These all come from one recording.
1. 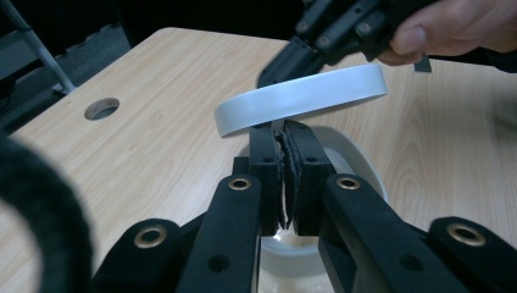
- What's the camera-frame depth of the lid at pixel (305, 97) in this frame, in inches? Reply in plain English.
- About 5.0 inches from the camera.
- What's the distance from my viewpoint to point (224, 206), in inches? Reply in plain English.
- 2.6 inches or so.
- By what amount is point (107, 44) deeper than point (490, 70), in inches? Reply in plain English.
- It's 58.6 inches deeper.
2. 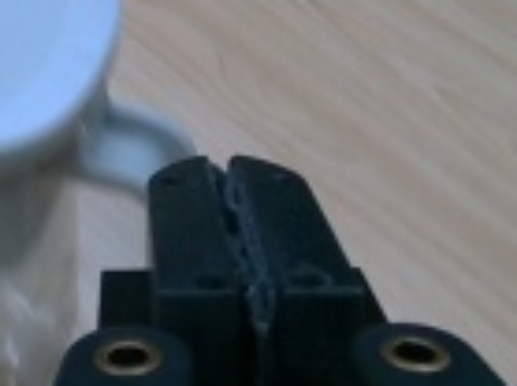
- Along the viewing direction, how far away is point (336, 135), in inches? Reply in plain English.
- Depth: 12.8 inches.
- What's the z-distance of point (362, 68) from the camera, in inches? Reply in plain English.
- The camera is 14.0 inches from point (362, 68).
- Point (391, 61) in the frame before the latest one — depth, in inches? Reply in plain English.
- Depth: 6.9 inches.
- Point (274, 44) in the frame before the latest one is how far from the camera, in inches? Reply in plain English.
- Close to 17.9 inches.
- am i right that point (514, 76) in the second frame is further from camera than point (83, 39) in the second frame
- Yes
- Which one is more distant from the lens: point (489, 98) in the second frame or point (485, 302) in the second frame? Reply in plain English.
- Point (489, 98) in the second frame, by depth.
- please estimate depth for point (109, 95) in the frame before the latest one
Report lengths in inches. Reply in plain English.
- Somewhere near 15.6 inches.
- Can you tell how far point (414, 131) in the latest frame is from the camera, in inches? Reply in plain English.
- The depth is 13.1 inches.
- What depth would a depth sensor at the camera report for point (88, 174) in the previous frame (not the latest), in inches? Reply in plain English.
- Somewhere near 11.6 inches.
